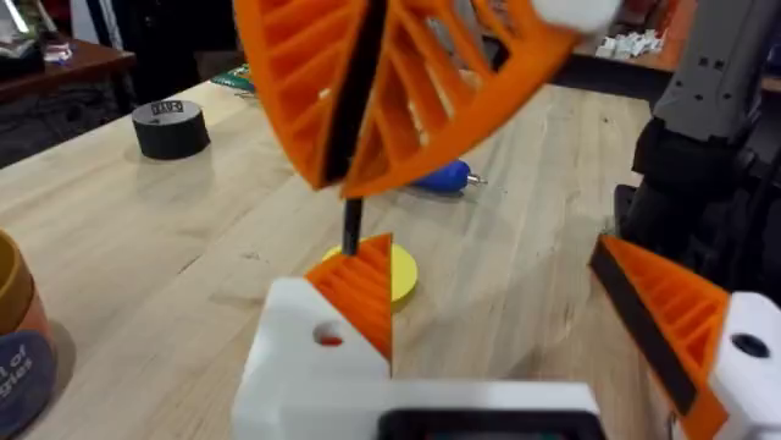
Input: Let me know whether the black tape roll at (x=169, y=122) exceeds 38 mm in width.
Output: Yes
Input: Estimate how far from the lens the black tape roll at (x=169, y=122) is. (in mm) Just the number.
Output: 567
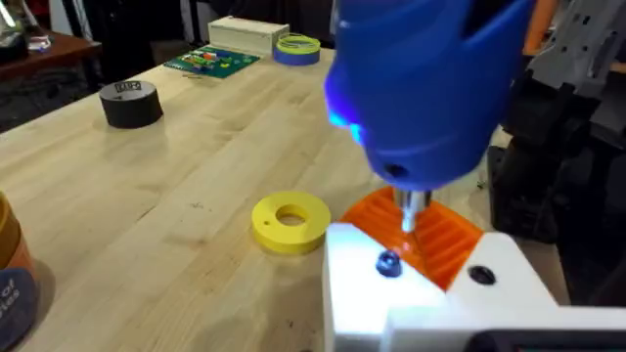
Input: Estimate how far from the lens the black tape roll at (x=129, y=97) is. (in mm) Just the number.
Output: 569
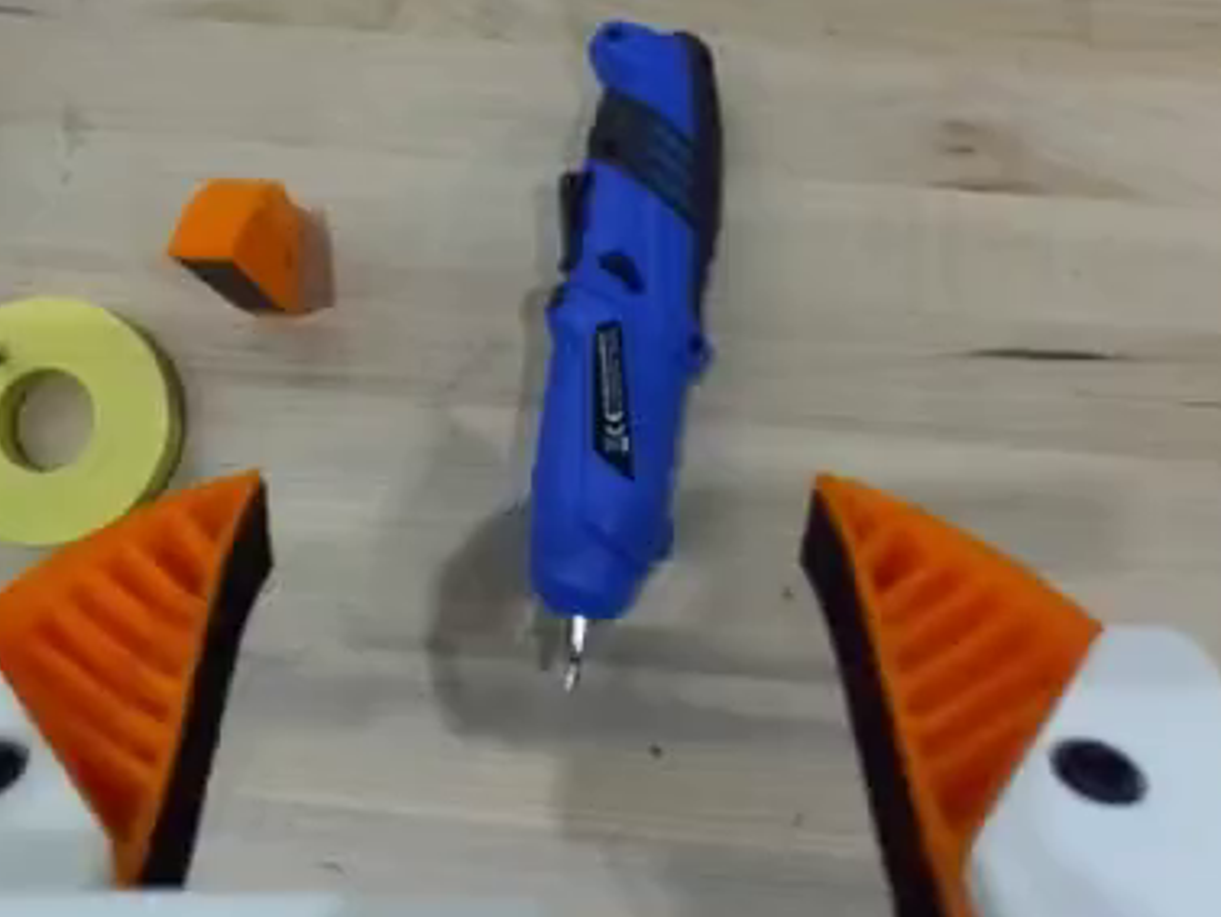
Input: Estimate how far from the lens the blue screwdriver at (x=639, y=202) is. (in mm) Just the number.
Output: 398
